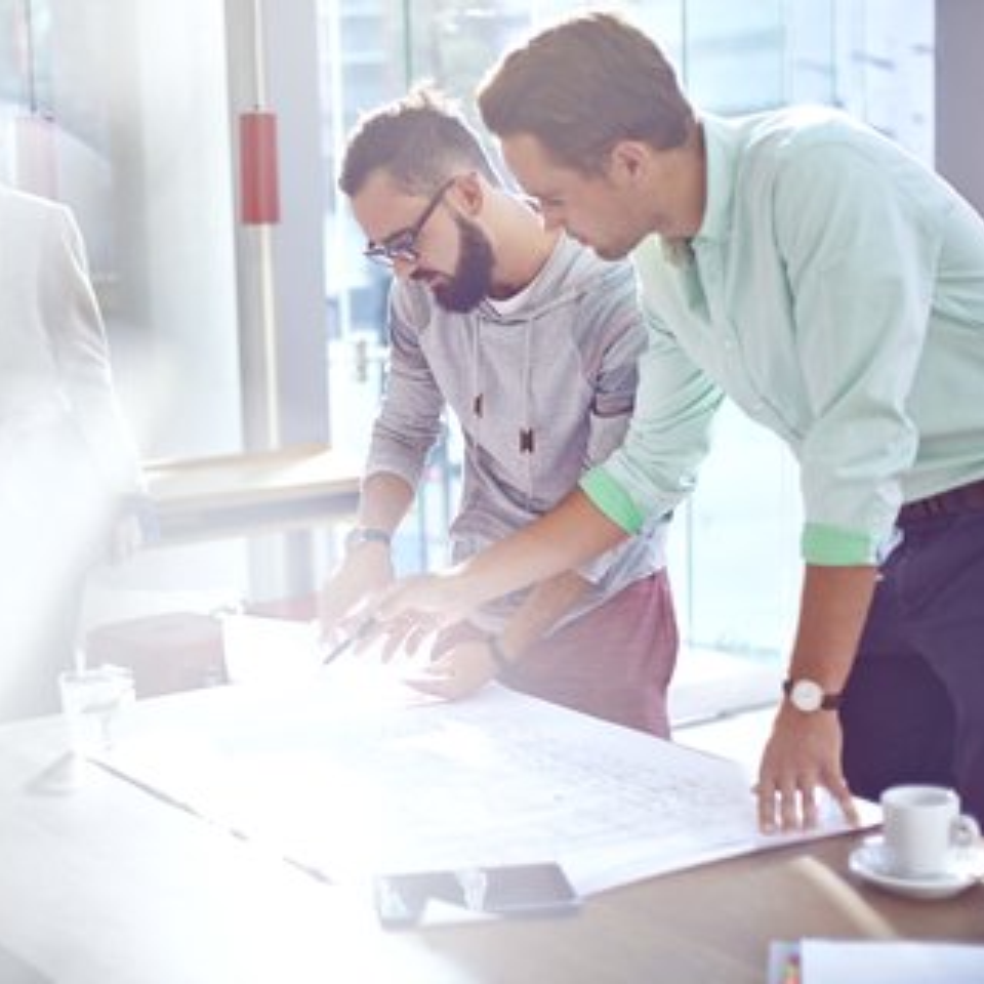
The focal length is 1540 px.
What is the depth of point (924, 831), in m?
1.260
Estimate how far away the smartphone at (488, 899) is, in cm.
127.8
